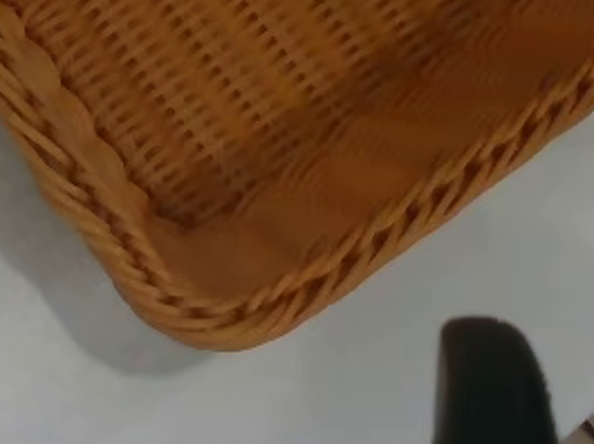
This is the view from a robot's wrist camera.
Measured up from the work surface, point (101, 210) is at 89 mm.
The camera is 477 mm above the work surface.
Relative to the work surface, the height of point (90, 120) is 16 mm.
